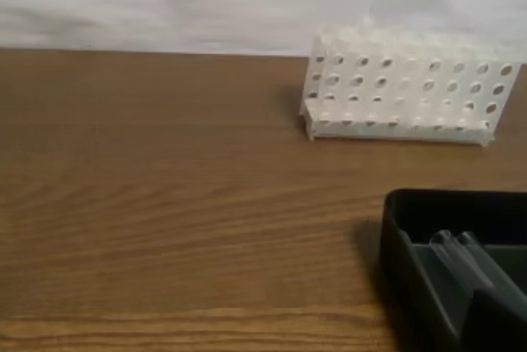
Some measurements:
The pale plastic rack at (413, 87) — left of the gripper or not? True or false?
false
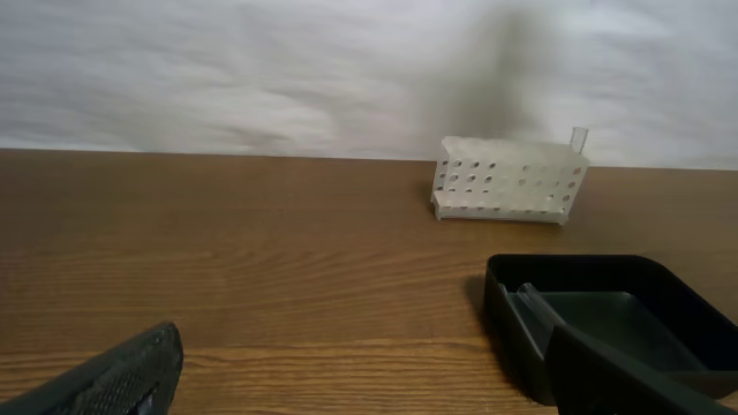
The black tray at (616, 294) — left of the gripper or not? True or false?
false
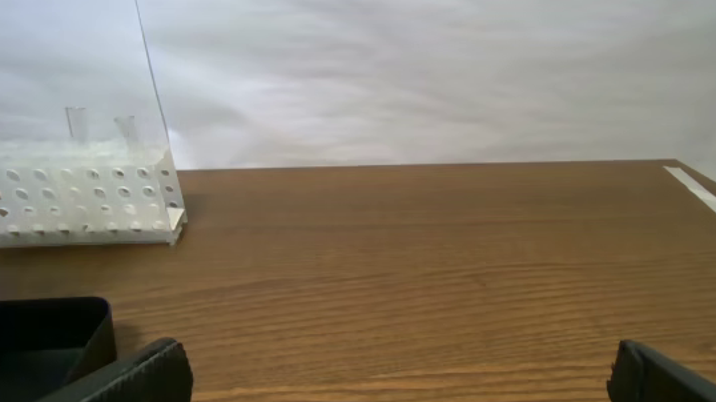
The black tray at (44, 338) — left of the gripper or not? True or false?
true
